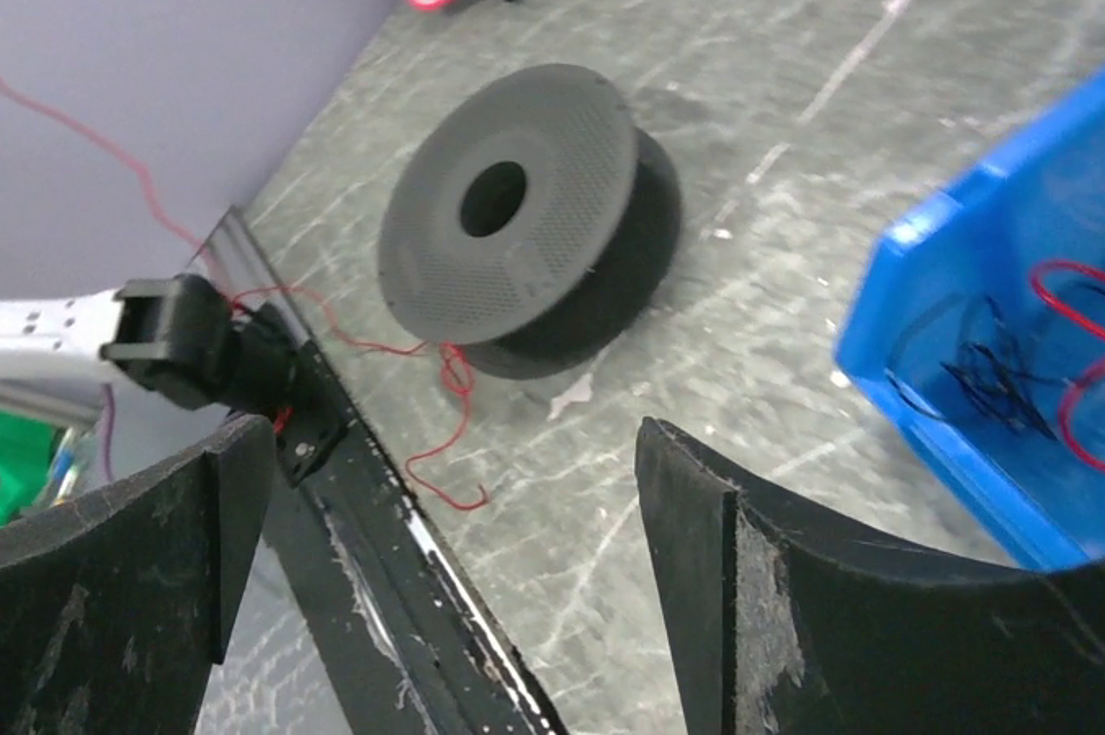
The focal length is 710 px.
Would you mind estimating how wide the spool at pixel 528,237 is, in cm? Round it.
18 centimeters
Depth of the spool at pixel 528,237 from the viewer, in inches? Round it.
16 inches
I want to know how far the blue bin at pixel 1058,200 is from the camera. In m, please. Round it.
0.25 meters
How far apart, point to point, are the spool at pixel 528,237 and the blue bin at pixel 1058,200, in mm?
245 millimeters
